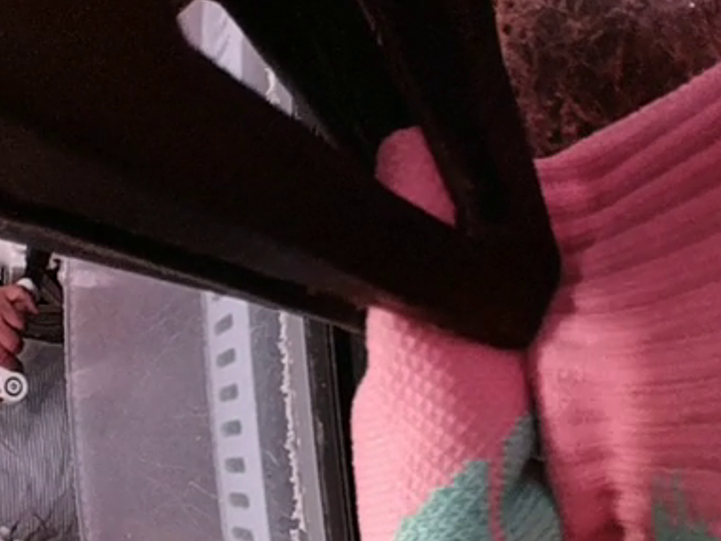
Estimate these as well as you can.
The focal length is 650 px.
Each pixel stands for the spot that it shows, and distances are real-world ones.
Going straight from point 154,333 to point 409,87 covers 22.8 centimeters.
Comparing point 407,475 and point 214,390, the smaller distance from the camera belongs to point 407,475.
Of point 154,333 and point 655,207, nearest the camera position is point 655,207.
